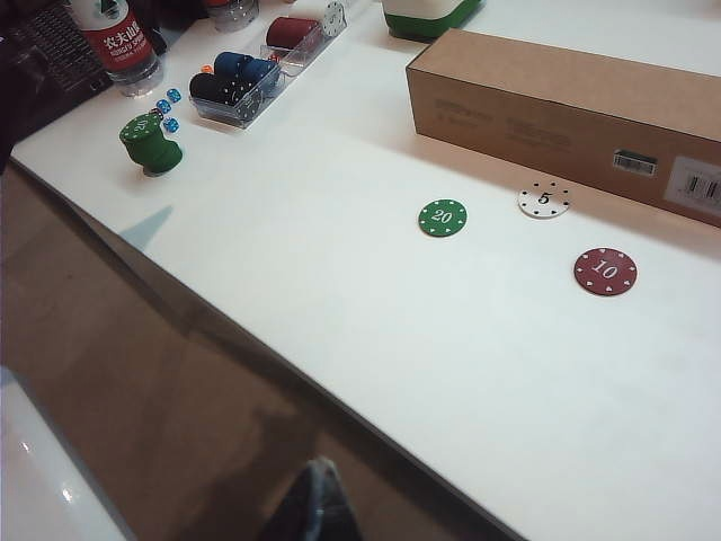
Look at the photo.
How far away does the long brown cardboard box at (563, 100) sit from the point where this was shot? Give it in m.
It's roughly 0.364 m from the lens.
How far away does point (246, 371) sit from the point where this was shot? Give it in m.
It's roughly 1.198 m from the lens.
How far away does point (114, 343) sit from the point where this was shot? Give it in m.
It's roughly 1.355 m from the lens.
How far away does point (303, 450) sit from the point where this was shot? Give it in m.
It's roughly 1.047 m from the lens.
